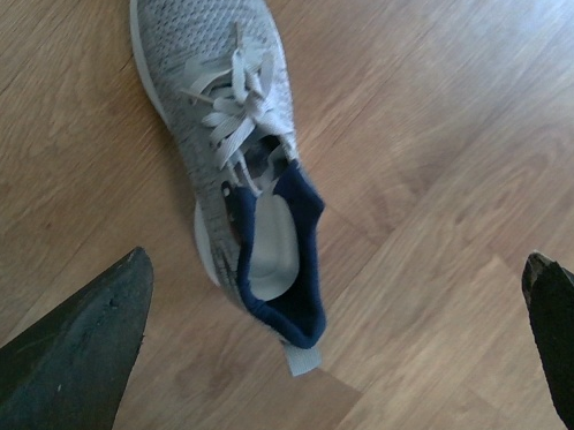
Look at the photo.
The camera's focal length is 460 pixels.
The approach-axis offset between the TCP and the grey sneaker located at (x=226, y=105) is 16.1 cm.
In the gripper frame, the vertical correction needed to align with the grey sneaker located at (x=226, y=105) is 2.8 cm down.
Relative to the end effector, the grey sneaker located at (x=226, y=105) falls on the left.
